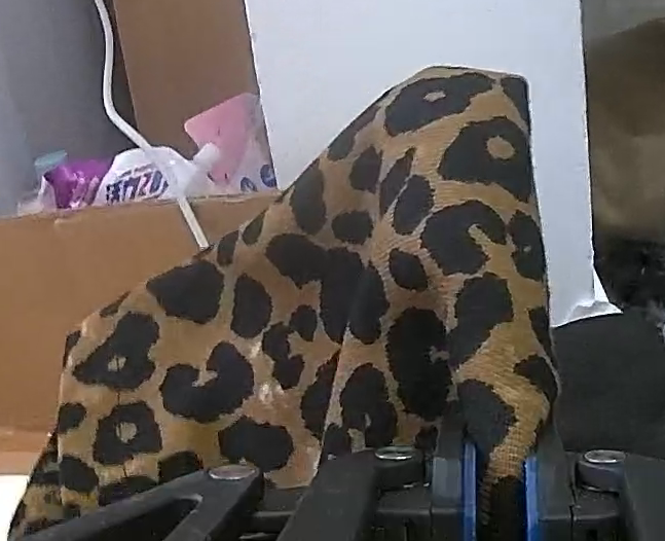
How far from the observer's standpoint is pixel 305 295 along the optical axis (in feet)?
0.543

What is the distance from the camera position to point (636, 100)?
2.681ft

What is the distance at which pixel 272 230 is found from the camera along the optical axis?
0.167m

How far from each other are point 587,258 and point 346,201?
472mm

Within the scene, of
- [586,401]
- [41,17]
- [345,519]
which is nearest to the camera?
[345,519]

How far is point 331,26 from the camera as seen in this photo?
20.45 inches

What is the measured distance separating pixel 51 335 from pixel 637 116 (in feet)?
2.144

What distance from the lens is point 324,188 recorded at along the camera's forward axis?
0.162m

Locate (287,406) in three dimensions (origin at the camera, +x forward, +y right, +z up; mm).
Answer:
(164, -10, -29)

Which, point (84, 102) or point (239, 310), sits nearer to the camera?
point (239, 310)

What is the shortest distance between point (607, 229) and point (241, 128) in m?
0.409

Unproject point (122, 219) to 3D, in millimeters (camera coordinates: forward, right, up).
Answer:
(608, -171, 39)

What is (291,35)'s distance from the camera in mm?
525

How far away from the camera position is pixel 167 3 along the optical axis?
2.770 feet

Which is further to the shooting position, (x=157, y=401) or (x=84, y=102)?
(x=84, y=102)

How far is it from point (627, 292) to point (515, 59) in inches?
13.75

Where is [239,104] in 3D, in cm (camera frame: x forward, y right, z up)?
(76.9, -9.8, 16.6)

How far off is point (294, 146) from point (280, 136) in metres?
0.013

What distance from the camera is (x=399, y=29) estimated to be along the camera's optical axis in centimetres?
51.6

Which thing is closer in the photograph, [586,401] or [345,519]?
[345,519]

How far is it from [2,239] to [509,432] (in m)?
0.641

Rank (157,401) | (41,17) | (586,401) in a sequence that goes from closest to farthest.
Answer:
(157,401) → (586,401) → (41,17)

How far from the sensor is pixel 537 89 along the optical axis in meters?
0.528
